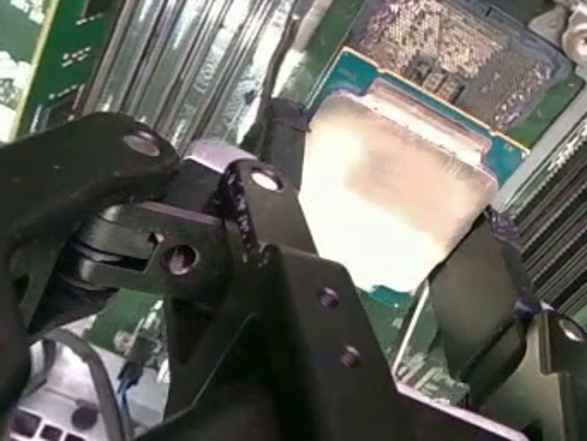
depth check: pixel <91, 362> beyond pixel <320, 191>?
yes

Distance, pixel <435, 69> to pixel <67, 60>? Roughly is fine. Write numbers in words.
nine centimetres

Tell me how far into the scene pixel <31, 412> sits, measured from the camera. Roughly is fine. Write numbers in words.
twenty-nine centimetres

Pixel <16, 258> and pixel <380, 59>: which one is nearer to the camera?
pixel <16, 258>

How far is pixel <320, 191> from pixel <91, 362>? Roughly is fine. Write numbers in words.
thirteen centimetres

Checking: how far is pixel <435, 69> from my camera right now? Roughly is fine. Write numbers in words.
seventeen centimetres

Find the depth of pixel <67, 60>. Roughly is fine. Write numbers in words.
sixteen centimetres

